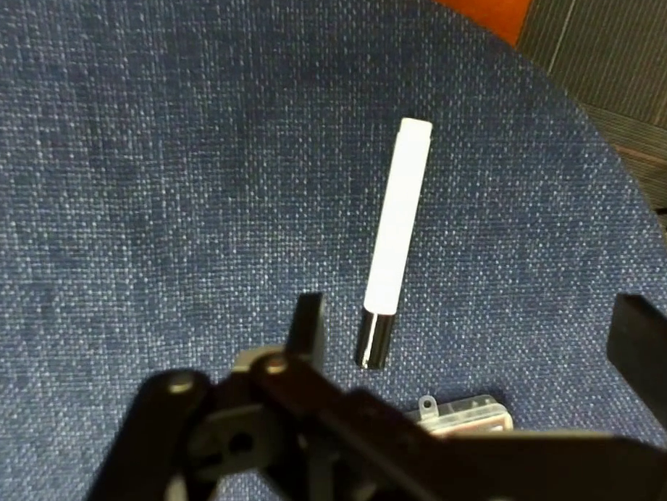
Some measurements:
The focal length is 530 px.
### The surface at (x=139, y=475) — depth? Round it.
3in

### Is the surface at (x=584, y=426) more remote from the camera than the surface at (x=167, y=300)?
yes

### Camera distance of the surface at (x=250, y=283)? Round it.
11in

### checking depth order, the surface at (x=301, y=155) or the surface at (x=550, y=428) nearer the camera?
the surface at (x=301, y=155)

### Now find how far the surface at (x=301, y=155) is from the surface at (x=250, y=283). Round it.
3in

